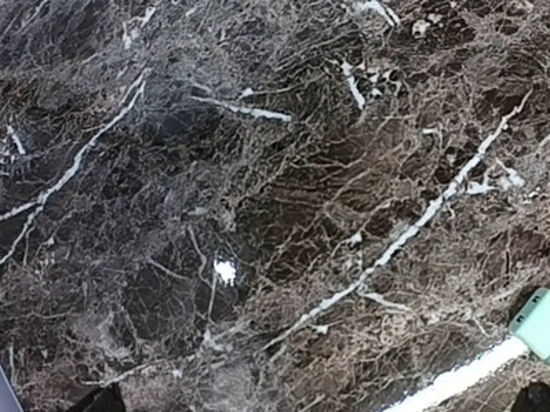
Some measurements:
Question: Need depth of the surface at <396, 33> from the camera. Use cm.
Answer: 33.8cm.

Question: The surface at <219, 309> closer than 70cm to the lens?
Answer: Yes.

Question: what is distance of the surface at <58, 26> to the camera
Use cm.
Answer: 41.0cm.

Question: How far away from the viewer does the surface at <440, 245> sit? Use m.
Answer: 0.324m.

